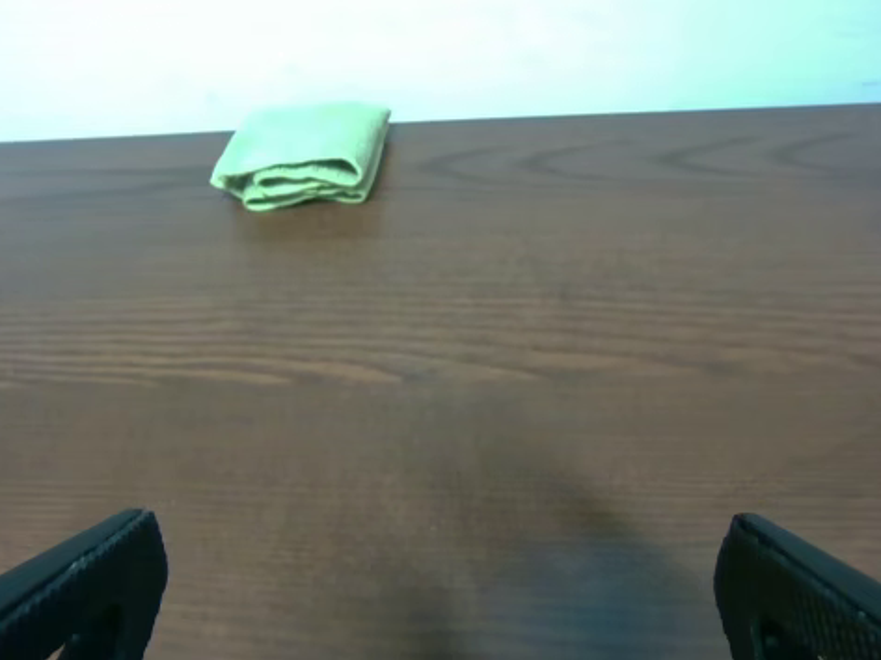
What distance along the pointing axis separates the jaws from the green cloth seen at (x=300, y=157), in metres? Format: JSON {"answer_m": 0.392}
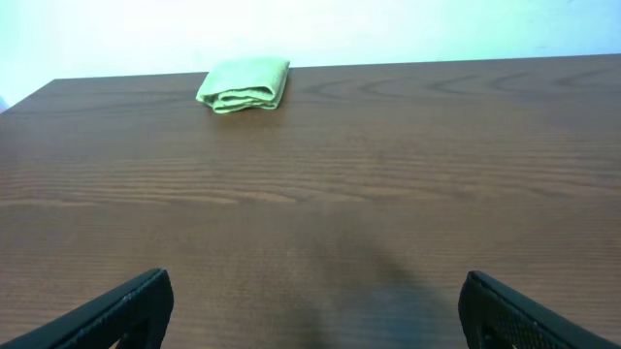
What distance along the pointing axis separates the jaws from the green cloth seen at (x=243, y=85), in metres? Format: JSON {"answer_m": 0.391}
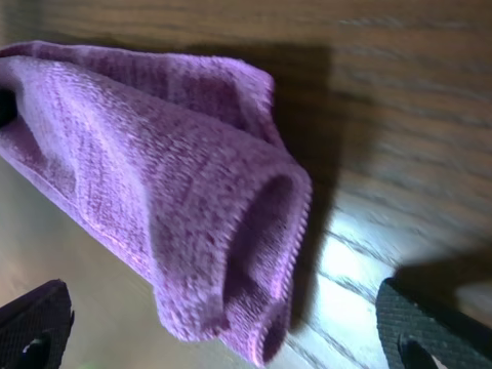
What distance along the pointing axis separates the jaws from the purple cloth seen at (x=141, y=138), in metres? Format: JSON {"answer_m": 0.032}
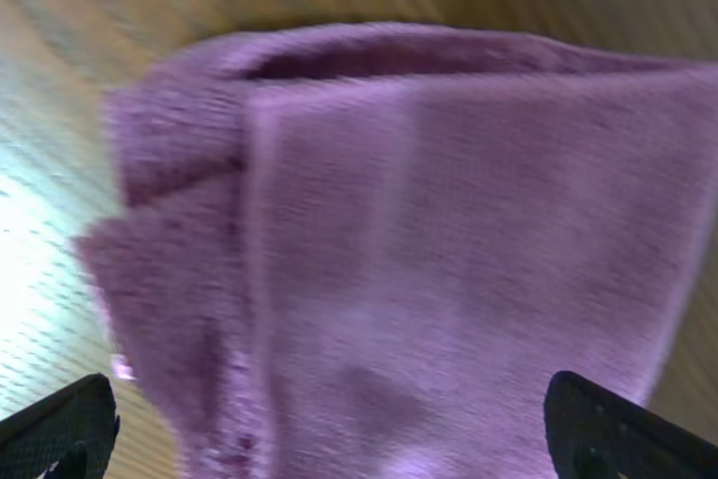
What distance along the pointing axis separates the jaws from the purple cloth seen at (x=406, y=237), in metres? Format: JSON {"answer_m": 0.051}
